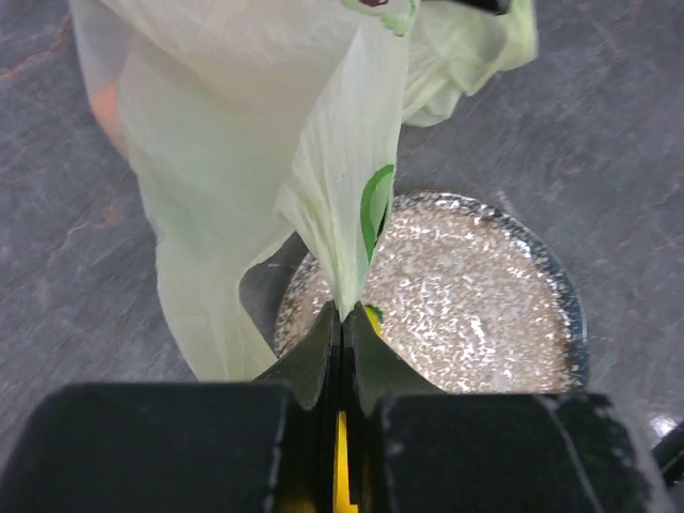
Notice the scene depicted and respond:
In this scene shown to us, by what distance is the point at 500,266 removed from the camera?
374 millimetres

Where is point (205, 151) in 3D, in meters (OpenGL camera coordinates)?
(-0.117, 0.088, -0.343)

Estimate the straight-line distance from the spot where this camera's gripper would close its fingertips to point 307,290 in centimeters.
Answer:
19.5

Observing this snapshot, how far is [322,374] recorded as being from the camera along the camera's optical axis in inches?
3.30

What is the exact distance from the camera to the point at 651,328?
39.8 cm

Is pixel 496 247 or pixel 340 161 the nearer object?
pixel 340 161

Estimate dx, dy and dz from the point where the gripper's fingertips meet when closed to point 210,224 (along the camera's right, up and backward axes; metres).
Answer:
(-0.110, 0.045, -0.190)

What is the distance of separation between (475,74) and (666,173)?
10.16 inches

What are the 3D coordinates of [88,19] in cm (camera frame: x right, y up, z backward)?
(-22.3, 20.4, -35.5)

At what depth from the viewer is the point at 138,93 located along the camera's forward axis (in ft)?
1.13

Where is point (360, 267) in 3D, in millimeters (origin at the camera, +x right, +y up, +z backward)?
(4, -3, -128)

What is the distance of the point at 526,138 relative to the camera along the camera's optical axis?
0.41 metres

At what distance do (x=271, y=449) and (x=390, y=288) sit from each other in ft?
1.08

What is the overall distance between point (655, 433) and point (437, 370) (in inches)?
8.76

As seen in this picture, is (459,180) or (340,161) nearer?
(340,161)

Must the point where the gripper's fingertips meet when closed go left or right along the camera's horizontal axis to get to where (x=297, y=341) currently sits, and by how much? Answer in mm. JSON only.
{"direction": "left", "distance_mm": 39}

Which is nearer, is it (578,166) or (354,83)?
(354,83)

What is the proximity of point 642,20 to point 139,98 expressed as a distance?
0.52 m

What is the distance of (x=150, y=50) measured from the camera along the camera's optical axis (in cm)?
34.0

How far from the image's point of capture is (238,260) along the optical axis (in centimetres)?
33.9

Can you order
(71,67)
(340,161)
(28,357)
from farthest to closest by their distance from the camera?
1. (71,67)
2. (28,357)
3. (340,161)

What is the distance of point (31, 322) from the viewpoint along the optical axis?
0.32 m

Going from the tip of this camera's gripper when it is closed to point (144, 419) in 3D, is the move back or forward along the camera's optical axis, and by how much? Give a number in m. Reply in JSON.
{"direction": "back", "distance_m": 0.117}

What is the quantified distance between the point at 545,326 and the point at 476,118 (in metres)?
0.20

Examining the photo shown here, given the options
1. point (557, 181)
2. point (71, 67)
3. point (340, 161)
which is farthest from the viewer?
point (557, 181)

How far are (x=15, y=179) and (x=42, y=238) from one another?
0.05 metres

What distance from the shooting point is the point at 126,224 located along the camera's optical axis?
34.3cm
